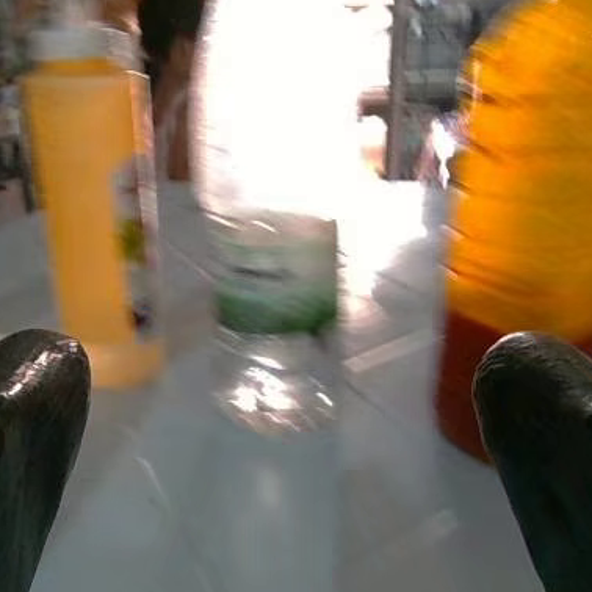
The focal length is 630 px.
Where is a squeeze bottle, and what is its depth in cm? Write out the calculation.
Location: (83, 93)
Opposite edges: (38, 188), (152, 173)
Size in pixels = √((152 − 38)² + (188 − 173)²) = 115 px
Real size ≈ 4.9 cm
Distance = focal length × real size / size in pixels = 630 × 4.9 / 115 = 26.8 cm
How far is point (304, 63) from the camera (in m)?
0.201
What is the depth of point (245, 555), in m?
0.212
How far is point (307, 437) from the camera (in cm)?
27.4
